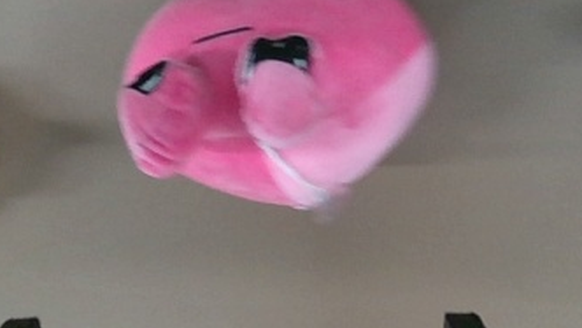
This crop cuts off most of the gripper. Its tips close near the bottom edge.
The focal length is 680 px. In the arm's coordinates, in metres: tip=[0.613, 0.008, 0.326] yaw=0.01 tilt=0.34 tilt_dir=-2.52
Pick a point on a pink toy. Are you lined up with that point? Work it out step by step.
Pink toy: at (279, 83)
Going straight down, the gripper lands at: (376, 75)
Offset right in the image ≈ -0.031 m
Offset up in the image ≈ 0.016 m
Image right, in the arm's axes = (cos(yaw), sin(yaw)) = (cos(0.01), sin(0.01)) = (1.000, 0.010)
Image up, in the arm's axes = (-sin(yaw), cos(yaw)) = (-0.010, 1.000)
Move = offset right * image right + offset up * image up = -0.031 * (1.000, 0.010) + 0.016 * (-0.010, 1.000) = (-0.031, 0.016) m
Goal = tip + move = (0.613, 0.008) + (-0.031, 0.016) = (0.582, 0.024) m
Distance to move = sqrt((-0.031)^2 + 0.016^2) = 0.035 m
Lined up (within 0.02 m)? 0.035 >= 0.02, so no
